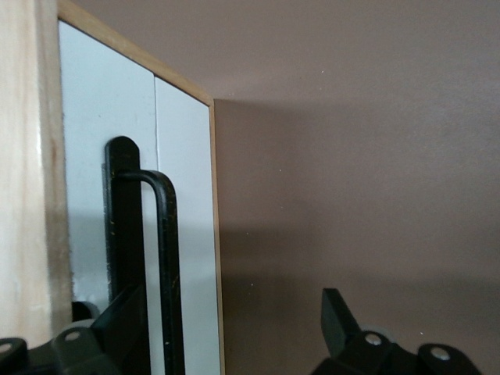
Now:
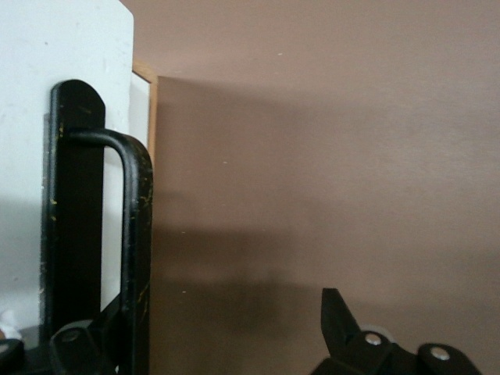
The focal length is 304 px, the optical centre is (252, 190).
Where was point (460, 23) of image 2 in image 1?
[486, 32]
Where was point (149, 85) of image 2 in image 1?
[208, 108]
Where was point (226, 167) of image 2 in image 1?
[281, 174]
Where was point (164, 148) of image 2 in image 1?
[224, 161]
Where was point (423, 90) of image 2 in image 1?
[455, 94]
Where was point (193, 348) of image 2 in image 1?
[262, 331]
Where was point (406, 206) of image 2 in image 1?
[445, 198]
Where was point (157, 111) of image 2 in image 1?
[215, 130]
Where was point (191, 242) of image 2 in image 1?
[254, 241]
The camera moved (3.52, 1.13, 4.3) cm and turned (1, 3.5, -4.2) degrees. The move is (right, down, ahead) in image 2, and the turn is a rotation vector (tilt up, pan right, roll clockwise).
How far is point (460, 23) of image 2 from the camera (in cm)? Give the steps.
Same point in image 1: (486, 32)
Lens distortion: small
Without the rotation = (486, 32) rotated by (-1, -3.5, 4.2) degrees = (466, 61)
Shift in y = 61 - 23 = 38 px
Pixels from centre = 61 - 190 = -129 px
Depth = (focal length · move down - pixels from centre · move ahead) / shift = (304 · 1.13 - (-129) · 4.3) / 38 = (343.52 - (-554.7)) / 38 = 898.22 / 38 = 23.6 cm
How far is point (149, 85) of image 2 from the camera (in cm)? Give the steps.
Same point in image 1: (208, 108)
Lens distortion: small
Without the rotation = (208, 108) rotated by (-1, -3.5, 4.2) degrees = (195, 109)
Shift in x = 195 - 149 = 46 px
Pixels from centre = 195 - 252 = -57 px
Depth = (focal length · move right - pixels from centre · move ahead) / shift = (304 · 3.52 - (-57) · 4.3) / 46 = (1070.08 - (-245.1)) / 46 = 1315.18 / 46 = 28.6 cm
